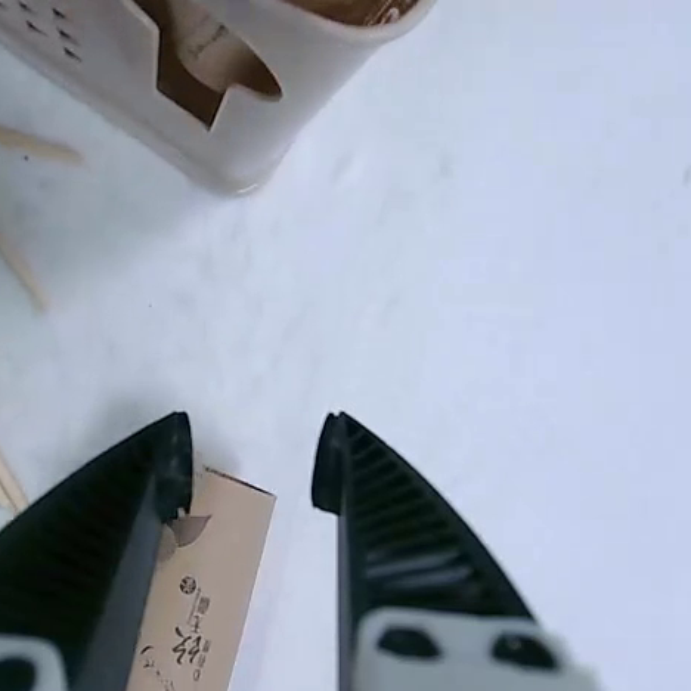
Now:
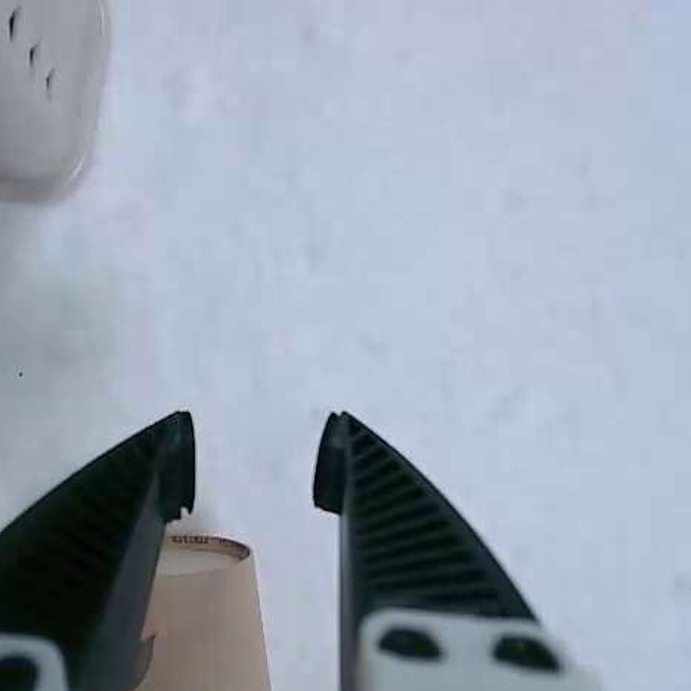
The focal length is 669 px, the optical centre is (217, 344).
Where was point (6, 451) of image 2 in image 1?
[114, 354]
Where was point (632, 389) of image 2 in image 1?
[546, 495]
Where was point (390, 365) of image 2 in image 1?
[399, 411]
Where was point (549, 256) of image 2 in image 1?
[530, 383]
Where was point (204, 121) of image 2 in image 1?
[349, 192]
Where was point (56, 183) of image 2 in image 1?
[237, 188]
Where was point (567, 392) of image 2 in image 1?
[505, 479]
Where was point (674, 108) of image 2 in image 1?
[645, 323]
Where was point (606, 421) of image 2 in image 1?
[521, 510]
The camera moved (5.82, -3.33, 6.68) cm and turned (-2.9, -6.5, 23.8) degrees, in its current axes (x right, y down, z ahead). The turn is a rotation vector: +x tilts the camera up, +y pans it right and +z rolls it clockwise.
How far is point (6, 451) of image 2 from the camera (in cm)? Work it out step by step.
Same point in image 1: (114, 354)
Lens distortion: small
Corrected for the turn = (114, 354) rotated by (2.9, 6.5, -23.8) degrees = (194, 346)
Parallax in x = 194 - 6 = 188 px
Pixels from centre = 194 - 217 = -23 px
Depth = (focal length * move right - pixels from centre * move ahead) / parallax = (669 * 5.82 - (-23) * 6.68) / 188 = (3893.58 - (-153.64)) / 188 = 4047.22 / 188 = 21.5 cm
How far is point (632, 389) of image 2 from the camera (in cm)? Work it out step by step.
Same point in image 1: (546, 495)
Lens distortion: small
Corrected for the turn = (546, 495) rotated by (2.9, 6.5, -23.8) degrees = (671, 299)
Parallax in y = 299 - 389 = -90 px
Pixels from centre = 299 - 344 = -45 px
Depth = (focal length * move down - pixels from centre * move ahead) / parallax = (669 * (-3.33) - (-45) * 6.68) / (-90) = (-2227.77 - (-300.6)) / (-90) = -1927.17 / (-90) = 21.4 cm
